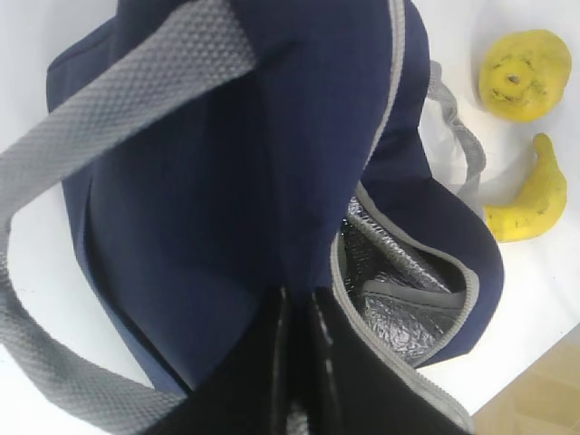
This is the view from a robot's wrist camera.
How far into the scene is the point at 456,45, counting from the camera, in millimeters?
313

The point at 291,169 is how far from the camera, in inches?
4.2

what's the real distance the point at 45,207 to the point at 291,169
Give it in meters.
0.172

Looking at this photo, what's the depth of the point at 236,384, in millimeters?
73

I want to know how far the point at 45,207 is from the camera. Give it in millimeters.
225

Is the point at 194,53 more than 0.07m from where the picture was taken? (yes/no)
yes

